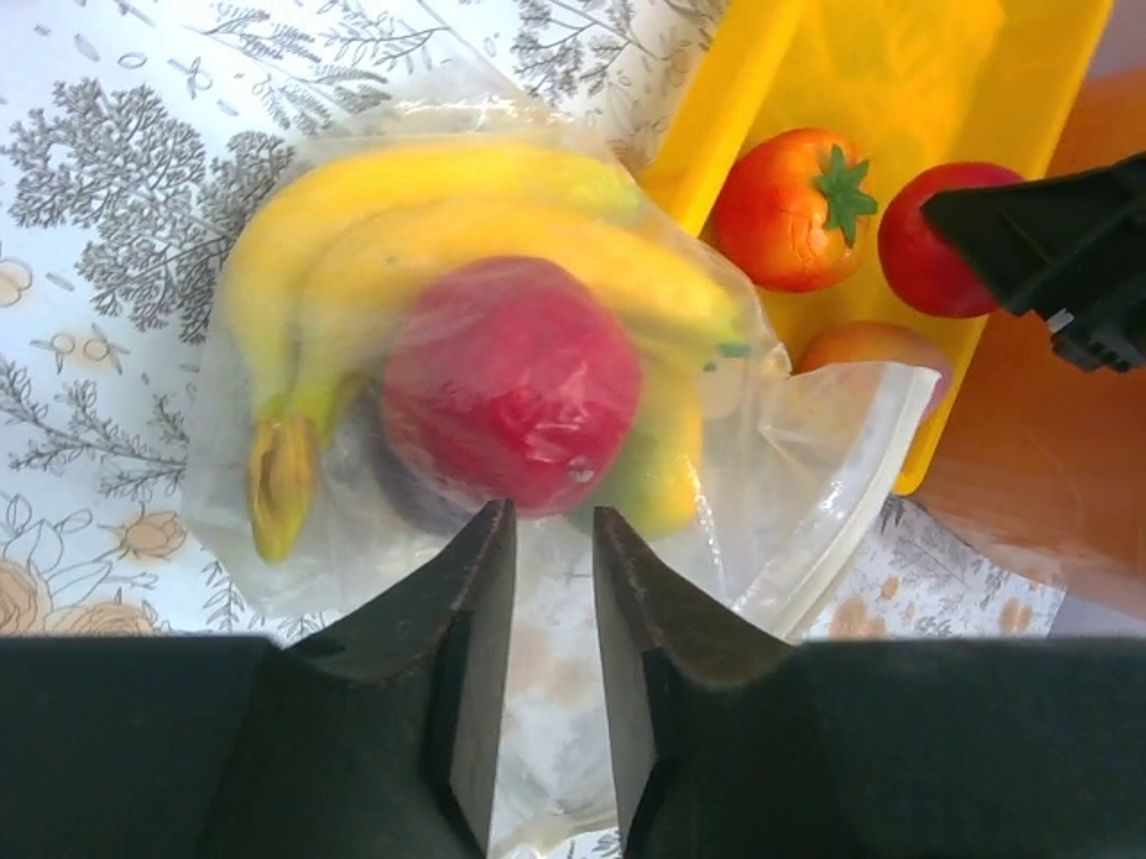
Question: Where in the image do you see a red fruit, and how far from the camera (in cm)? Not visible? Then just say "not visible".
Answer: (511, 380), 18.2 cm

